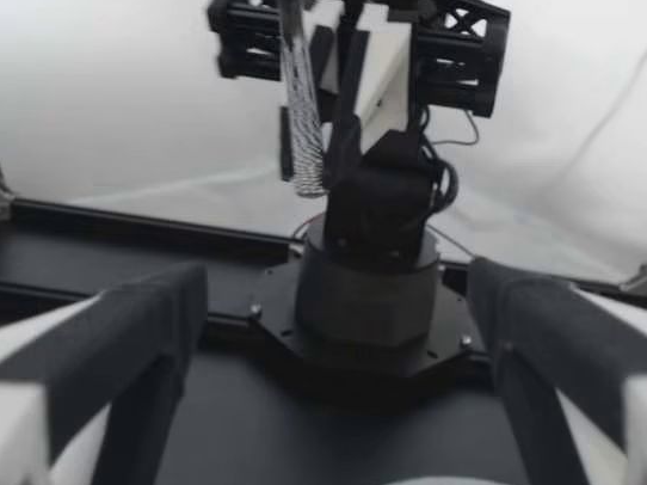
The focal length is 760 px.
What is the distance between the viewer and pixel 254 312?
68.7cm

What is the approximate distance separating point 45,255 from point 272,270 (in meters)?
0.231

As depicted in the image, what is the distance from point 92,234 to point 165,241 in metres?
0.078

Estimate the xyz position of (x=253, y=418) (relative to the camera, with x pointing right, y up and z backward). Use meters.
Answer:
(-0.054, -0.137, -0.593)

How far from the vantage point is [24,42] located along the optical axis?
0.849m

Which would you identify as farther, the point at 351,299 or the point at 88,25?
the point at 88,25

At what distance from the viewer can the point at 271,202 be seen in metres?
1.024

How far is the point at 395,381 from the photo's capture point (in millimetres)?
637

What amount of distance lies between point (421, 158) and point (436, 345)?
0.174 metres

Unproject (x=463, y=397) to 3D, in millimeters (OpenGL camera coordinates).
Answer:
(119, -131, -643)

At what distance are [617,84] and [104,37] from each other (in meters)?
0.574

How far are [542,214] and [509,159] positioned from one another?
0.081 m

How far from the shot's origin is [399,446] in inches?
22.88

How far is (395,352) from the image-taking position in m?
0.655

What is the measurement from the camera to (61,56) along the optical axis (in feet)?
2.843

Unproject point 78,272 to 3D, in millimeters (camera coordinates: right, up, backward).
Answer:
(-240, -30, -754)

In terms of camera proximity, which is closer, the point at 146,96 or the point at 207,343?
the point at 207,343

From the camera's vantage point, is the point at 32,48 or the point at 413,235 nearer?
the point at 413,235

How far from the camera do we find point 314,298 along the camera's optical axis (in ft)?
2.171

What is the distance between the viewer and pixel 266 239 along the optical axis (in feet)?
2.732

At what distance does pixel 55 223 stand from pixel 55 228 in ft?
0.035
